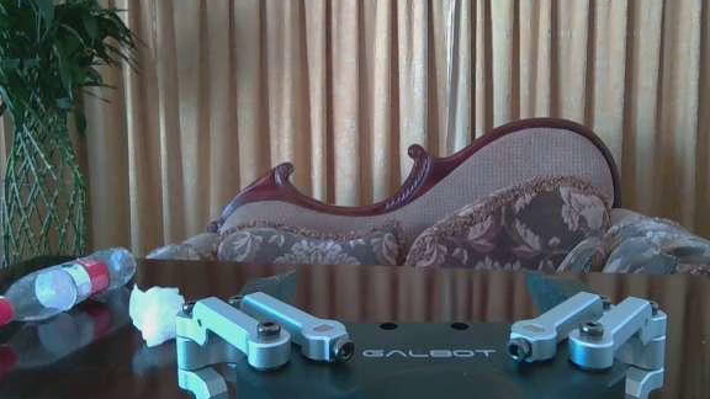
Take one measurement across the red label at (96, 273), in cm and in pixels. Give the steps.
Physical size: about 4.6 cm
Opposite edges: (91, 259), (103, 290)
Apparent size = sqrt((103 - 91)^2 + (290 - 259)^2) = 33 px
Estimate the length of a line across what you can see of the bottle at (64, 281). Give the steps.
Physical size: about 5.8 cm
Opposite edges: (59, 265), (72, 307)
Apparent size = sqrt((72 - 59)^2 + (307 - 265)^2) = 44 px
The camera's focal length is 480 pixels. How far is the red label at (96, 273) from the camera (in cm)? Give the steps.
Distance from the camera = focal length * physical size / apparent size = 480 * 4.6 / 33 = 66.9 cm
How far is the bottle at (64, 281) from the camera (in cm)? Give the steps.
Distance from the camera = focal length * physical size / apparent size = 480 * 5.8 / 44 = 63.3 cm
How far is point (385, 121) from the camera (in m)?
2.54
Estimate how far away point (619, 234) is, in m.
1.60
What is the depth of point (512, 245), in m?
1.68
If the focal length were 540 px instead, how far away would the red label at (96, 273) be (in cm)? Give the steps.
Distance from the camera = focal length * physical size / apparent size = 540 * 4.6 / 33 = 75.3 cm
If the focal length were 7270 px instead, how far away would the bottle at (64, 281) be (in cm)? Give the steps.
Distance from the camera = focal length * physical size / apparent size = 7270 * 5.8 / 44 = 958.3 cm
